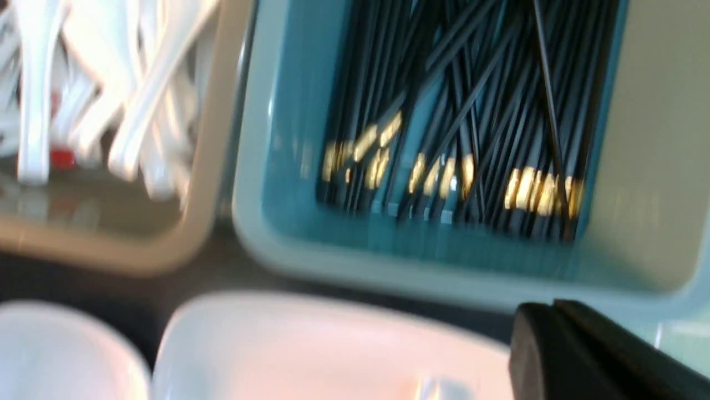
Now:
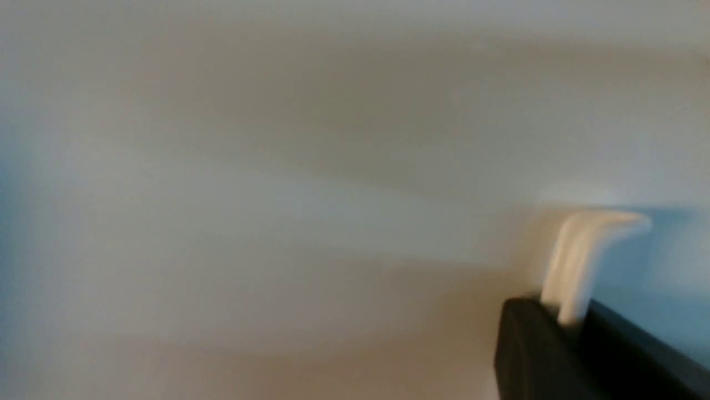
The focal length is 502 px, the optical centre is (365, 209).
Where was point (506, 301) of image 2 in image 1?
on the gripper
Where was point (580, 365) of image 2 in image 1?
on the gripper
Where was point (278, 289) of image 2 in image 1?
out of view
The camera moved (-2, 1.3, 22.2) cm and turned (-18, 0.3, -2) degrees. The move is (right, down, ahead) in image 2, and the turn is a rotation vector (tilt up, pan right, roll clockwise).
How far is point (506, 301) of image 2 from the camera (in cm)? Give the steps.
Match in image 1: it moves with the camera, so can't triangulate
Depth by eye ≈ 11.0 cm
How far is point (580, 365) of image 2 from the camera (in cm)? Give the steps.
Match in image 1: it moves with the camera, so can't triangulate
Depth by eye ≈ 8.6 cm
